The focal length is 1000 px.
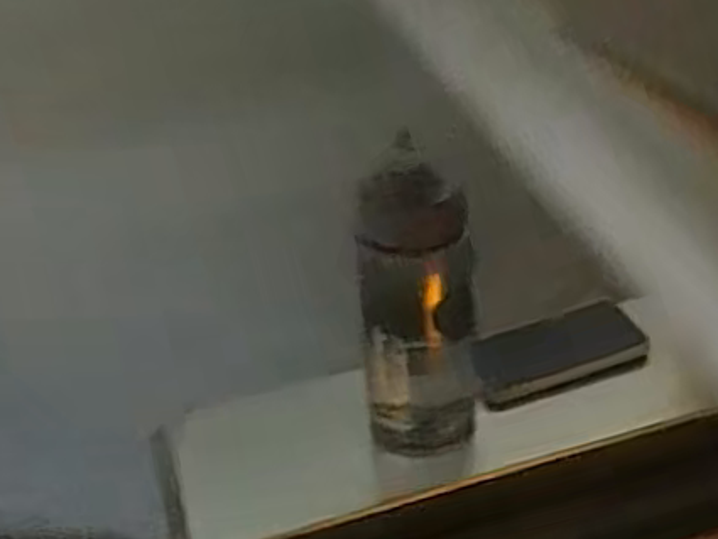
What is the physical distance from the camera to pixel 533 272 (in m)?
0.940

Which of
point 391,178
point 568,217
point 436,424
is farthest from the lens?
point 568,217

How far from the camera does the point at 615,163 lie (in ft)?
2.751

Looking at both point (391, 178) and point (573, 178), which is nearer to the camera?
point (391, 178)

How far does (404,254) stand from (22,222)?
0.333 m

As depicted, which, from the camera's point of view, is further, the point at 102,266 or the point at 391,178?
the point at 102,266

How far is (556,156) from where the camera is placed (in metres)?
0.828

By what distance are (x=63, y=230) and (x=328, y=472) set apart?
309 millimetres

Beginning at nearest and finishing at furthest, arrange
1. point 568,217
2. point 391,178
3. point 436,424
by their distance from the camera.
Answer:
point 391,178, point 436,424, point 568,217

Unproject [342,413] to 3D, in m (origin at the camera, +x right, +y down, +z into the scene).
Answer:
(-0.014, 0.126, 0.876)

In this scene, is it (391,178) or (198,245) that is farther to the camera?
(198,245)

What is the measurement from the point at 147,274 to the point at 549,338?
355 millimetres

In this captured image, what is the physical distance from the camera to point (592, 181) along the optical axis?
84.7 centimetres

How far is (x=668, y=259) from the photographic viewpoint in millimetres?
903

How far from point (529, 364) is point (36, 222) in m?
0.430

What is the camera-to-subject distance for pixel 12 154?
80.4 cm

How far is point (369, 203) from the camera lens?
693mm

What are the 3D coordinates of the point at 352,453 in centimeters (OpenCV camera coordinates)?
(-0.6, 16.4, 89.1)

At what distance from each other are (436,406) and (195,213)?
0.825ft

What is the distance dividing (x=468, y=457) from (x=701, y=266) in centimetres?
29.2

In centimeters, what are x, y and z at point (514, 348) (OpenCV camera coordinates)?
(13.8, 7.1, 88.2)

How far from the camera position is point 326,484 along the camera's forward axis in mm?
906

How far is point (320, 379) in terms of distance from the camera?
85.5 cm
